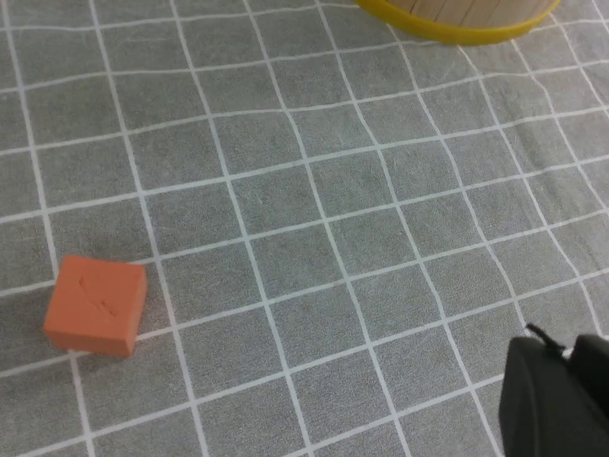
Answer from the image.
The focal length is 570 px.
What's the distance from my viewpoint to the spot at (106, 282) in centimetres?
26.6 cm

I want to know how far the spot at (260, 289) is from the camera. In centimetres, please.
31.6 cm

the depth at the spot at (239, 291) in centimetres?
31.3 cm

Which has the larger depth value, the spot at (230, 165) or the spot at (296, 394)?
the spot at (230, 165)

